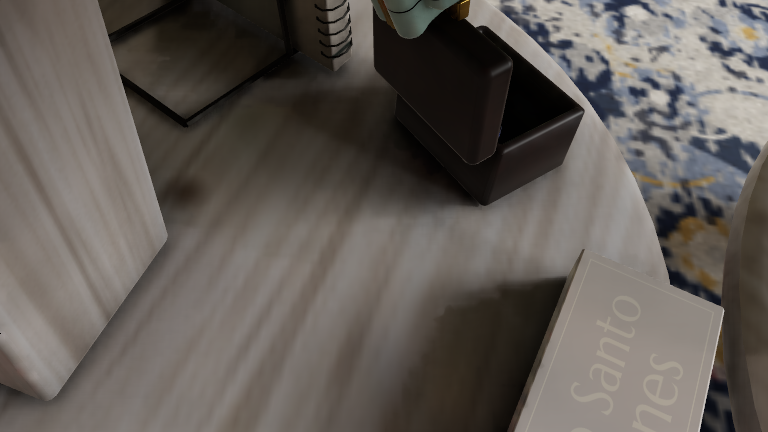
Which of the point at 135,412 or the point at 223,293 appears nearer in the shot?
the point at 135,412

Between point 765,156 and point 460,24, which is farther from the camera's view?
point 765,156

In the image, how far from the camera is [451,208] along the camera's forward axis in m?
0.32

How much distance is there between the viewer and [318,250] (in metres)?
0.30

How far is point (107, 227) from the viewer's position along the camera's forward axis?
0.24 m

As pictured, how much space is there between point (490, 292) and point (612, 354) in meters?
0.06

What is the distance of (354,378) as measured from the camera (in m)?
0.27

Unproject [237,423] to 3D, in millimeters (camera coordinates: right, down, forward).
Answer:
(-54, 77, 251)

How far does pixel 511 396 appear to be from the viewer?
0.27 metres

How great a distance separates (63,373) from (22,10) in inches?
5.37

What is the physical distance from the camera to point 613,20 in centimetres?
71.7

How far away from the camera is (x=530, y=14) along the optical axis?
0.71 metres

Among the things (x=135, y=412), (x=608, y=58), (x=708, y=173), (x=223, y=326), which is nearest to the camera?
(x=135, y=412)

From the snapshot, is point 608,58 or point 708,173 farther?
point 608,58

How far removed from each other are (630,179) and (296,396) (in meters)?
0.20

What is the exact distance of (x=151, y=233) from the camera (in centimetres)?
27.9

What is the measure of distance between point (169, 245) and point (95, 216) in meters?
0.06

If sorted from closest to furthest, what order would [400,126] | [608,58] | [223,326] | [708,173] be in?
[223,326]
[400,126]
[708,173]
[608,58]

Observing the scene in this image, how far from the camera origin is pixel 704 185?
581mm

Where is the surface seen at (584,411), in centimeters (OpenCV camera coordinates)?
(7.1, 7.0, 24.1)

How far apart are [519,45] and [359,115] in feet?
0.38

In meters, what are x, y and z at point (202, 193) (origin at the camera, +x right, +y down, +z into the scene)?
(-0.085, -0.010, 0.315)

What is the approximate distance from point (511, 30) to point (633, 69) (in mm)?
313
